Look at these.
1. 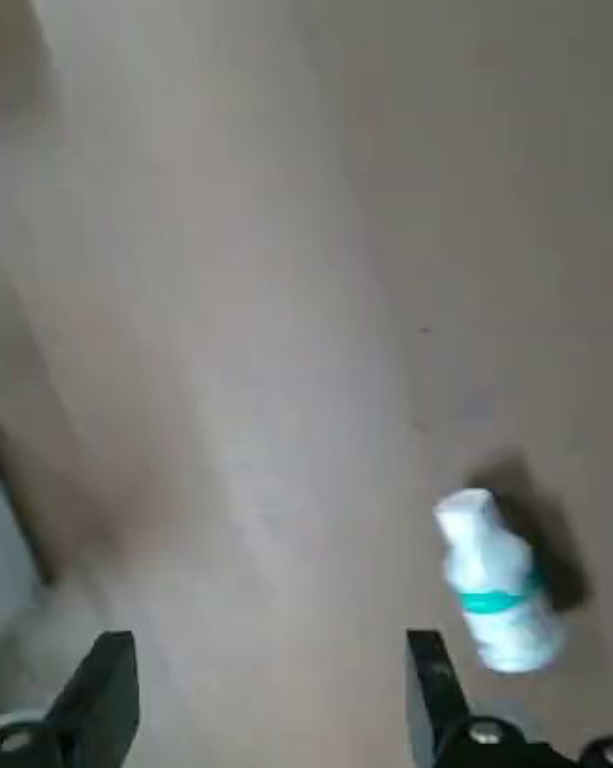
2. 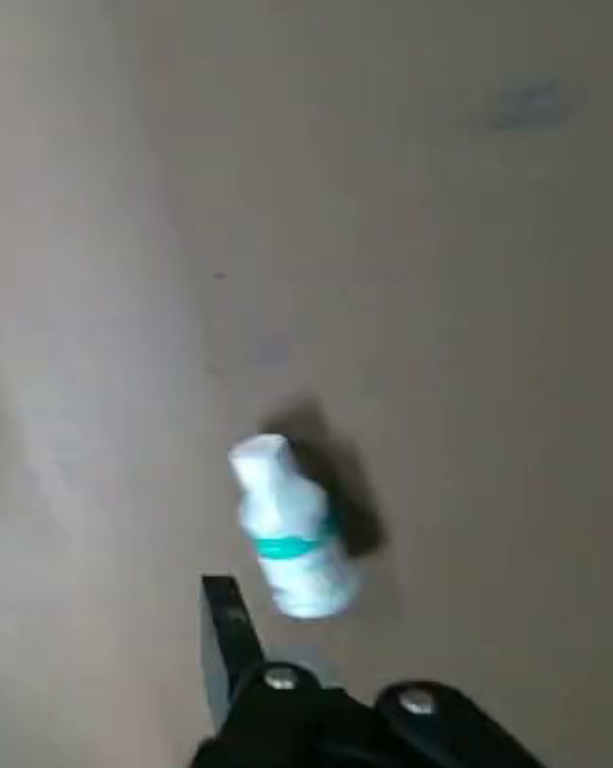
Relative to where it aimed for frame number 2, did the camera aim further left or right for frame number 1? left
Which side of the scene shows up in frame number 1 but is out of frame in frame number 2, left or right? left
